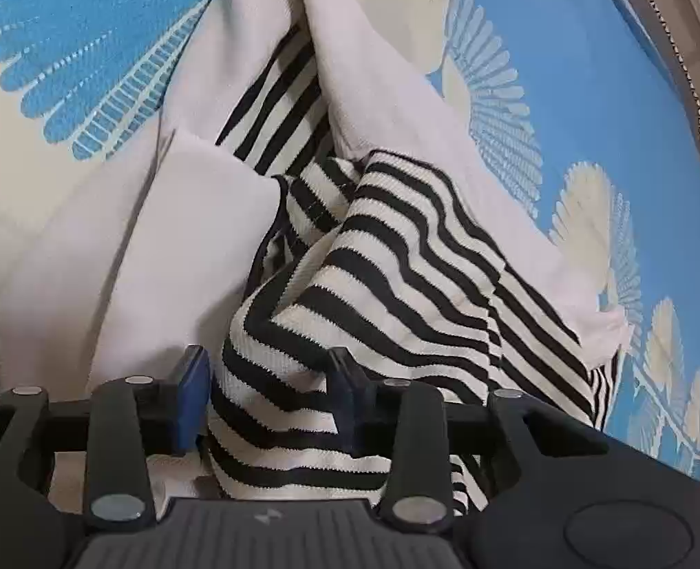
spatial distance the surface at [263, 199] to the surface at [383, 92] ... 84 mm
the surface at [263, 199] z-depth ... 197 mm
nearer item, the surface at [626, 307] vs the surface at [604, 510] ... the surface at [604, 510]
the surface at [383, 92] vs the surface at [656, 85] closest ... the surface at [383, 92]
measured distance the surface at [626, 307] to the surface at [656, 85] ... 526 mm
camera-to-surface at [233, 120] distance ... 206 mm
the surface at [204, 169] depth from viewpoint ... 186 mm
